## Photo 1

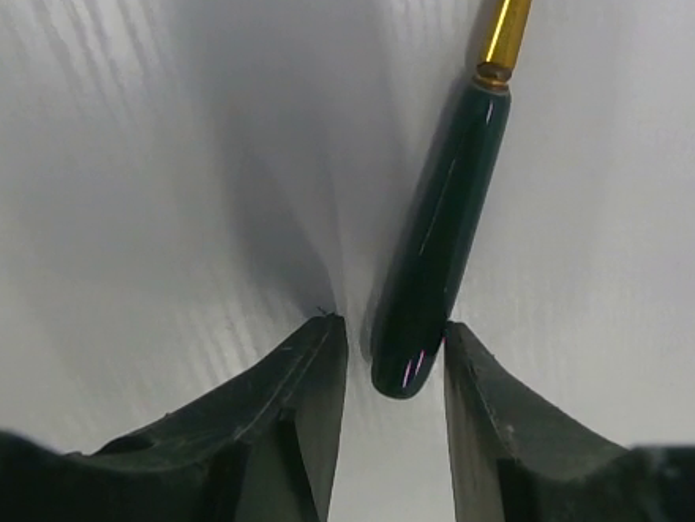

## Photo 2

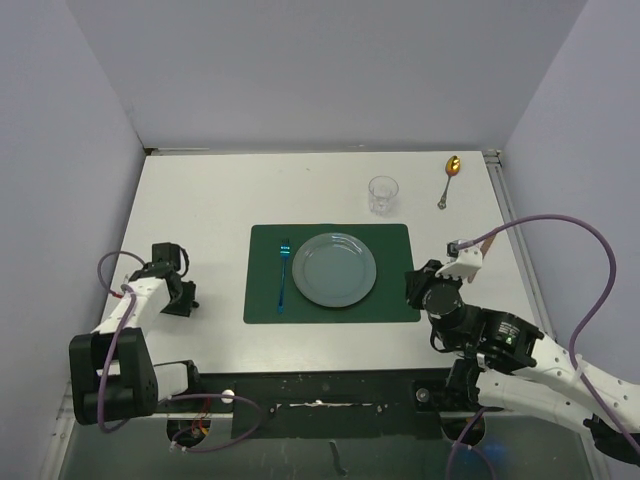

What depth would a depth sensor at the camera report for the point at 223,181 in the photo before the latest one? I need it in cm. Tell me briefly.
Its depth is about 13.1 cm.
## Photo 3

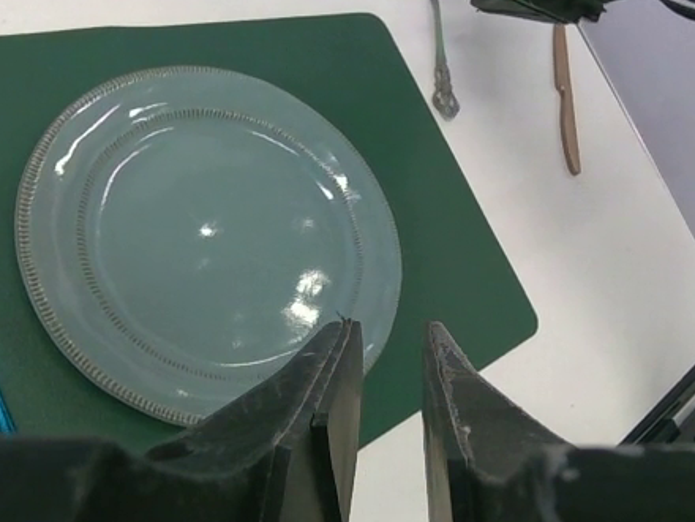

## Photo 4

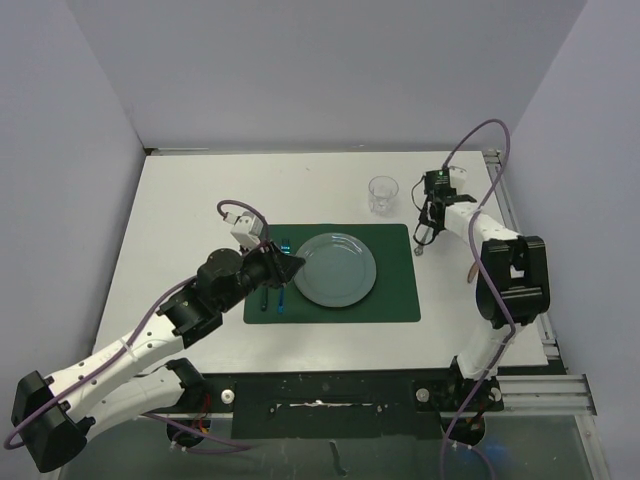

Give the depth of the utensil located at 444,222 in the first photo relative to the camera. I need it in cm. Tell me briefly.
I'd say 13.2 cm.
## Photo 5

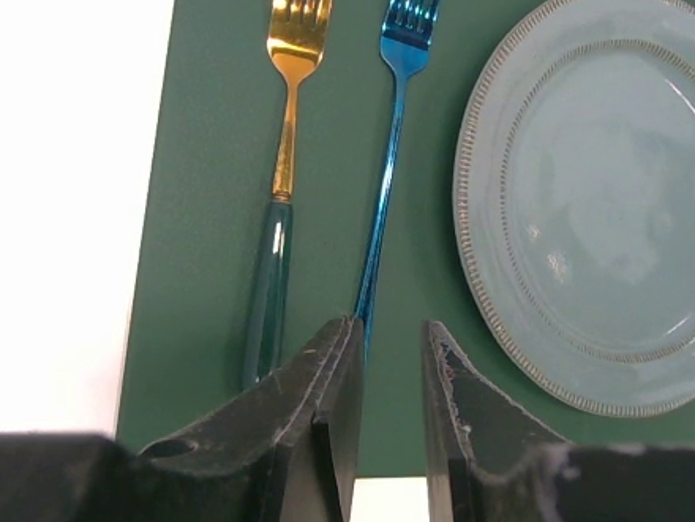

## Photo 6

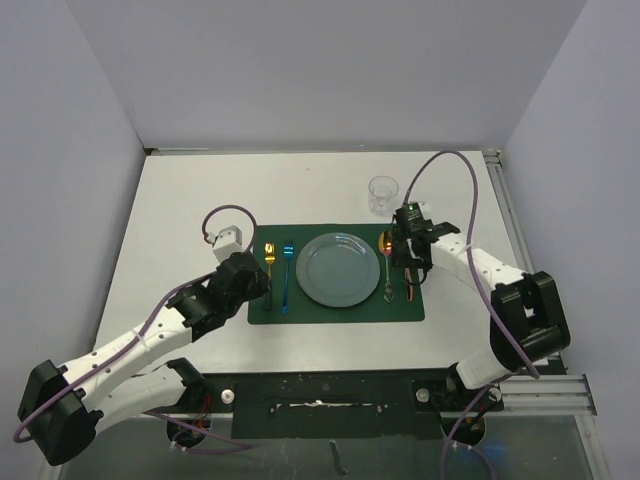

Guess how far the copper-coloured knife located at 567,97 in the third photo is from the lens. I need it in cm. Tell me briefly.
The depth is 61.0 cm.
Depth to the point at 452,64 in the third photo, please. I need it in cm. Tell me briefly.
Maybe 54.4 cm.
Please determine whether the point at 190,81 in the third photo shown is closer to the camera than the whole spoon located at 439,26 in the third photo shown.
yes
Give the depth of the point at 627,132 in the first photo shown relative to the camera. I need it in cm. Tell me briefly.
The depth is 13.6 cm.
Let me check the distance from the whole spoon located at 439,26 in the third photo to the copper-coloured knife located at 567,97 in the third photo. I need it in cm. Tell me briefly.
About 15.9 cm, straight-line.
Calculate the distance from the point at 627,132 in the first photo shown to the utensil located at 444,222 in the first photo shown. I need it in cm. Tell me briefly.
My estimate is 4.8 cm.
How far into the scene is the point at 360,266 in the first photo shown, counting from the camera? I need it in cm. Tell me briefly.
About 14.6 cm.
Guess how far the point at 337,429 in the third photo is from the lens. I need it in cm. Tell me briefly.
10.8 cm.
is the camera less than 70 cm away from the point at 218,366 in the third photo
yes
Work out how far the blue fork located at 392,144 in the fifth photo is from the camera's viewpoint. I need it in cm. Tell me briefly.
I'd estimate 27.6 cm.
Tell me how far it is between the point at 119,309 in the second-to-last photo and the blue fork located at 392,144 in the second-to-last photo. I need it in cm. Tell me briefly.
Around 13.2 cm.
